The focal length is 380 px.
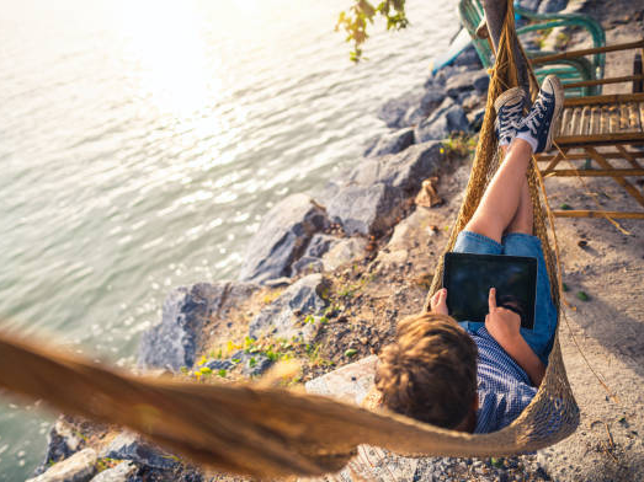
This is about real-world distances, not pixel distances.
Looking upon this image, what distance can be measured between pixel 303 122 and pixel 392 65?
3.25m

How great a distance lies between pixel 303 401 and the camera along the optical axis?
30.6 inches

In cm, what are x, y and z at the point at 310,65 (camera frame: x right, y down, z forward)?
(-33, -495, 1083)

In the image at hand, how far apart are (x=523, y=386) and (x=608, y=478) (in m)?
0.67

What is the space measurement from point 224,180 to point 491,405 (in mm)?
6249

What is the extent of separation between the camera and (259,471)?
779 millimetres

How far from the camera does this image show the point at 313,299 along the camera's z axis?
3164 mm

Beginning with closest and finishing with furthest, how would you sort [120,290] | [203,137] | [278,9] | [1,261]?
[120,290]
[1,261]
[203,137]
[278,9]

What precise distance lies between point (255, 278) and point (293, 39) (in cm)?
1147

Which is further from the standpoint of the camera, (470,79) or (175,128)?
(175,128)

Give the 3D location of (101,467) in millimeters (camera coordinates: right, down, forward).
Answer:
(-1461, 1504, 2472)

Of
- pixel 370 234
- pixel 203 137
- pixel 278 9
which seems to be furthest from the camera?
pixel 278 9

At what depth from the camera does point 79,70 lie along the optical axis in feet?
53.3

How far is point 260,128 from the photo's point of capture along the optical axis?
8371 mm

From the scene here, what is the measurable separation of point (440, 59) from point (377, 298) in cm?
572

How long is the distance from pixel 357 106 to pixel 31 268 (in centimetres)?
680

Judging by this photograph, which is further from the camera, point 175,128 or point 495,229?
point 175,128

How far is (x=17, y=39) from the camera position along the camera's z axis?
26.8 metres

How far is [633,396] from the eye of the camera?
6.56ft

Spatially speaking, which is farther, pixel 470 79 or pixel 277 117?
pixel 277 117

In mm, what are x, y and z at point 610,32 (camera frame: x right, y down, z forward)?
(3943, -2866, 5482)

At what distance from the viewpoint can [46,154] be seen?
945cm

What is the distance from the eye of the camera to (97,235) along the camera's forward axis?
6.40 m
